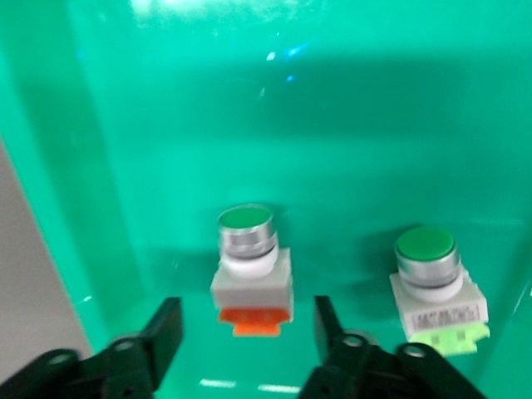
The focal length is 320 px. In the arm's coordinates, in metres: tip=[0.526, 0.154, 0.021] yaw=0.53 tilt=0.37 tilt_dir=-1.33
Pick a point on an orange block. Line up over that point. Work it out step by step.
Orange block: pixel (251, 278)
Going straight down, the gripper lands at: (248, 323)
Offset right in the image ≈ 0.001 m
Offset up in the image ≈ 0.026 m
Image right, in the arm's axes = (cos(yaw), sin(yaw)) = (cos(0.53), sin(0.53)) = (0.863, 0.506)
Image up, in the arm's axes = (-sin(yaw), cos(yaw)) = (-0.506, 0.863)
Move = offset right × image right + offset up × image up = 0.001 × (0.863, 0.506) + 0.026 × (-0.506, 0.863) = (-0.012, 0.023) m
New position = tip + move = (0.526, 0.154) + (-0.012, 0.023) = (0.514, 0.177) m
Distance to move = √((-0.012)² + 0.023²) = 0.026 m
Lined up to begin with (within 0.02 m)? 0.026 ≥ 0.02, so no
